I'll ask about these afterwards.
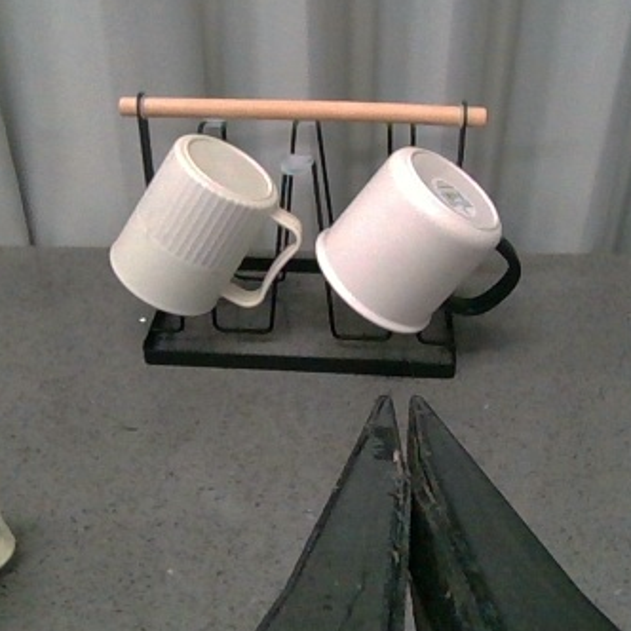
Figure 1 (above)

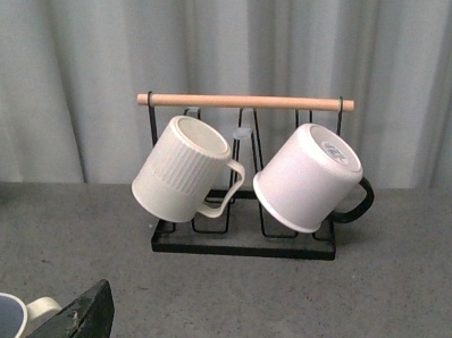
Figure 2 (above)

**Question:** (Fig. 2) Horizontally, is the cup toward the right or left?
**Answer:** Right

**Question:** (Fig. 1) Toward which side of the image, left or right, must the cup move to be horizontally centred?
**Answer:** Left

